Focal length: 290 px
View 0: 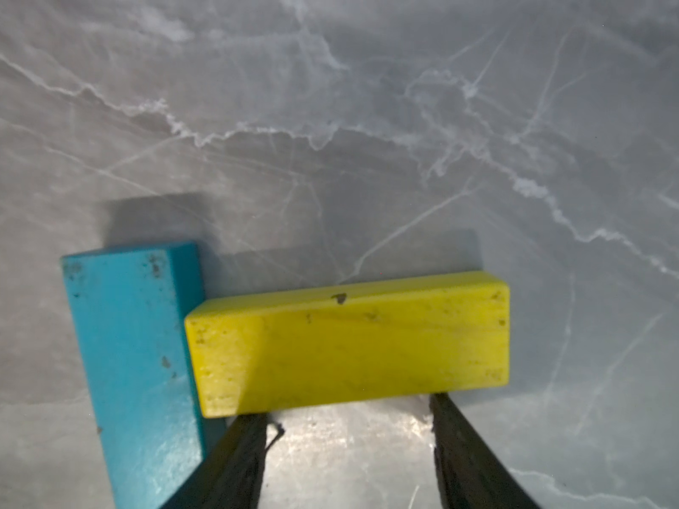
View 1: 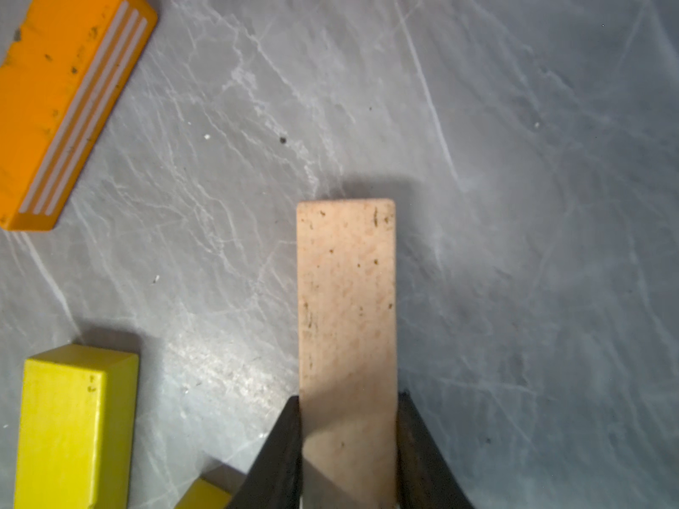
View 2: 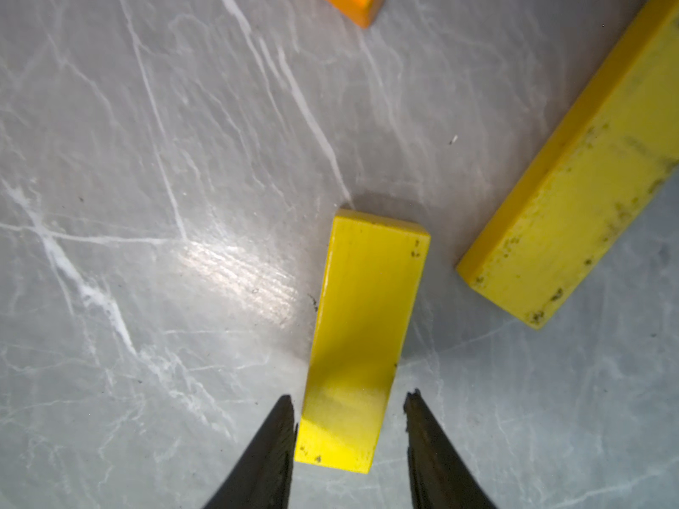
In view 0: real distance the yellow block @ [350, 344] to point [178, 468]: 2.5in
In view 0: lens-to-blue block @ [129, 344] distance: 3.2in
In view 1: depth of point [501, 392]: 3.8in
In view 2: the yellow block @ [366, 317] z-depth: 3.6in
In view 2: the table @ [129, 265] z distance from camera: 4.2in
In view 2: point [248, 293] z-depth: 4.2in
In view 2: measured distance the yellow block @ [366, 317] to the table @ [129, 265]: 3.5in
